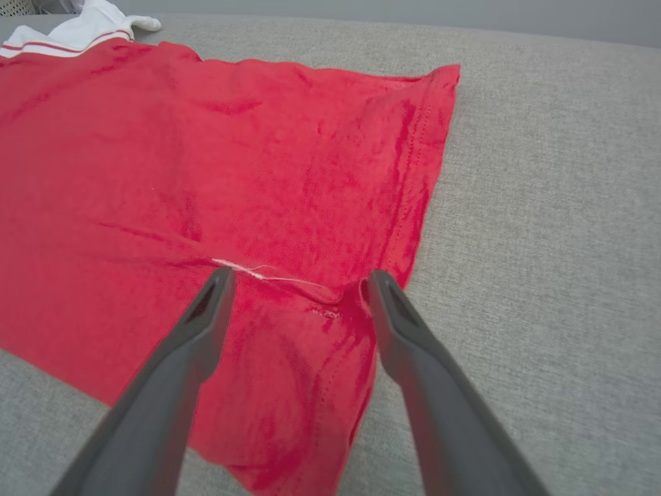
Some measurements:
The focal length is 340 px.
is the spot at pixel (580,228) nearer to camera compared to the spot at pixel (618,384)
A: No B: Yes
A: No
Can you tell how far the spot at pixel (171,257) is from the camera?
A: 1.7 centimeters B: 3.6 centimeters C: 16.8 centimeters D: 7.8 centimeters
C: 16.8 centimeters
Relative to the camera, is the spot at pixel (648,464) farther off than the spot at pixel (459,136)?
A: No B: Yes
A: No
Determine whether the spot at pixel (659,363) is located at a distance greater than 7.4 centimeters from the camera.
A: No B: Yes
B: Yes
